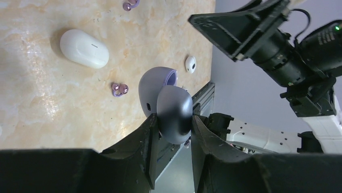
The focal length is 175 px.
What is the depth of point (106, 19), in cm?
26.4
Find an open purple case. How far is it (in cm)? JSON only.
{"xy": [153, 86], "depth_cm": 13.7}
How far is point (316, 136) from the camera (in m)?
0.374
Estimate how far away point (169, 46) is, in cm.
44.1
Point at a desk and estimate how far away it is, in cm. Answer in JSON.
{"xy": [40, 105], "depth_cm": 20.6}
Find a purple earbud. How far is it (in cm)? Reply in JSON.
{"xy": [119, 89], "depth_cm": 31.2}
